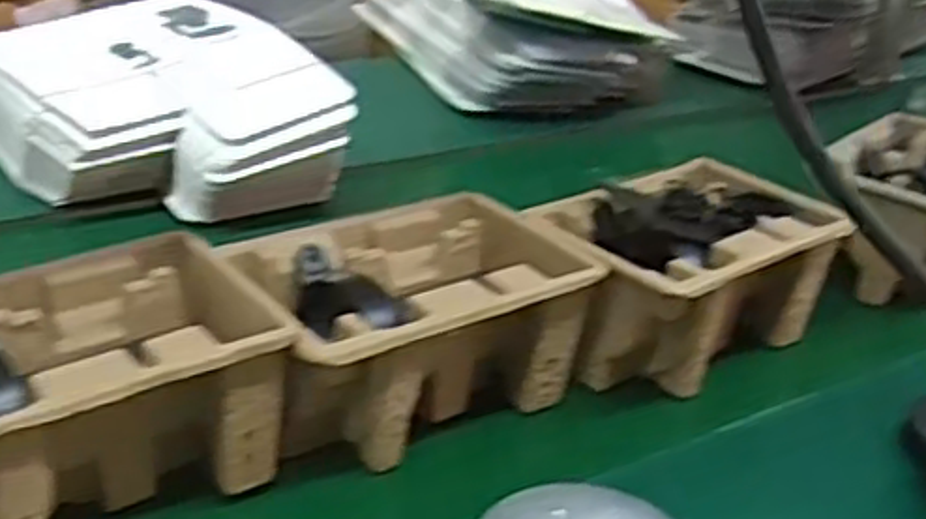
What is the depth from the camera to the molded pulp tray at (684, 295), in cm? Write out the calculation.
Edge pixels: (593, 308), (853, 229)
Physical size across the line of sight ≈ 20.4 cm
Size in the image = √((853 − 593)² + (308 − 229)²) = 272 px
Focal length ≈ 1080 px
Distance from the camera = focal length × physical size ÷ size in the image = 1080 × 20.4 ÷ 272 = 81.0 cm
